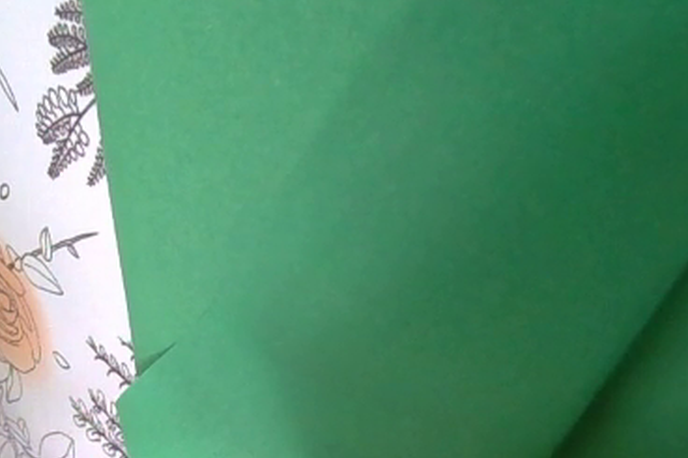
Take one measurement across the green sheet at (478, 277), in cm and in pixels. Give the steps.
Physical span ≈ 3.4 cm
Edges: (301, 151), (610, 371)
Span in the image = √((610 - 301)² + (371 - 151)²) = 379 px
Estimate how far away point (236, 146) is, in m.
0.08
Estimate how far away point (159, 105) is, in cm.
8.1
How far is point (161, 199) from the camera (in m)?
0.09
